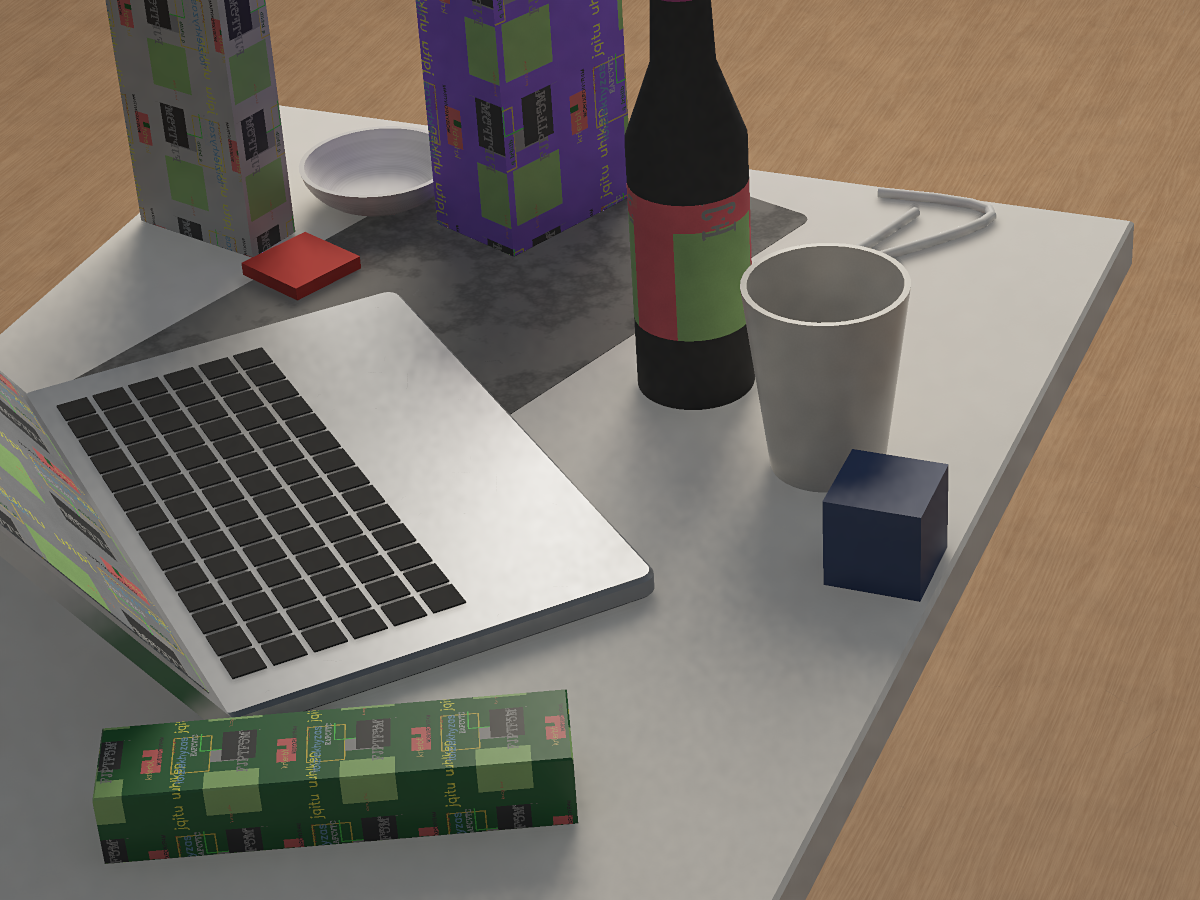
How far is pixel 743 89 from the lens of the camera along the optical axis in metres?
3.860

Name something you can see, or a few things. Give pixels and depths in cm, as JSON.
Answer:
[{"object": "tile", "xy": [301, 265], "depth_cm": 152.2}, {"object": "box", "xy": [335, 776], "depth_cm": 110.2}]

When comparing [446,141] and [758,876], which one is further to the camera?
[446,141]

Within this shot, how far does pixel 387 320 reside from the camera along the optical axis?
145.6 centimetres

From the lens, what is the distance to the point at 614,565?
1.254m

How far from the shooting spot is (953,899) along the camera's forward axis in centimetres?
243.4

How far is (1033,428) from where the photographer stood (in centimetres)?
137.4

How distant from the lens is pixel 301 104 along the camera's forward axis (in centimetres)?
389.9

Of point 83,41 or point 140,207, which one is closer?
point 140,207

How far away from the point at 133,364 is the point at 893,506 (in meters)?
0.432

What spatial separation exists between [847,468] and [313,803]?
0.300 metres

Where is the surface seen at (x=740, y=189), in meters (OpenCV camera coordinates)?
(0.068, -0.126, 1.336)

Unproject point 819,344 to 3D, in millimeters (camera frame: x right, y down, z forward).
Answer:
(100, -48, 1261)

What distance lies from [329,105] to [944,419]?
2626mm

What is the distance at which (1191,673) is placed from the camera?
2.687m

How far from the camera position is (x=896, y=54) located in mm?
3930

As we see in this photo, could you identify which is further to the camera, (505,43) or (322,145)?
(322,145)

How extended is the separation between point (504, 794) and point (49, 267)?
2534mm
